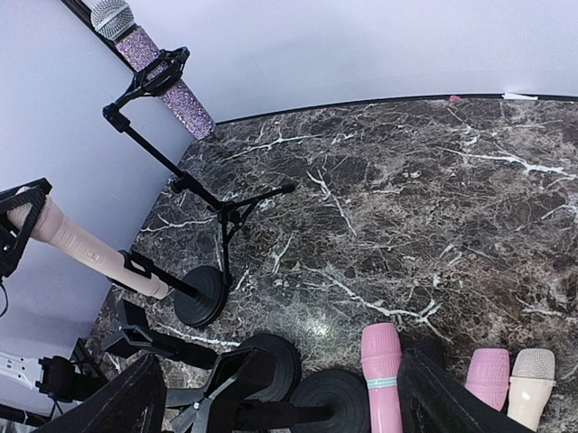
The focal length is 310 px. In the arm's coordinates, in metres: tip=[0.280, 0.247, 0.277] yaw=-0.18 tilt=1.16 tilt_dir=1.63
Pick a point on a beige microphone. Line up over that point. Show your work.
Beige microphone: pixel (55, 230)
Going straight down, the gripper lands at: (403, 395)
Offset right in the picture ≈ -0.249 m
Offset up in the picture ≈ 0.129 m
Picture right, in the arm's axes = (cos(yaw), sin(yaw)) = (cos(-0.18), sin(-0.18)) = (0.984, -0.179)
Picture up, in the arm's axes = (-sin(yaw), cos(yaw)) = (0.179, 0.984)
Move = offset right * picture right + offset up * picture up = -0.249 * (0.984, -0.179) + 0.129 * (0.179, 0.984) = (-0.222, 0.172) m
Goal = tip + move = (0.280, 0.247) + (-0.222, 0.172) = (0.058, 0.419) m
Distance to move = sqrt((-0.222)^2 + 0.172^2) = 0.281 m
Lined up before moving (within 0.02 m)? 0.281 >= 0.02, so no
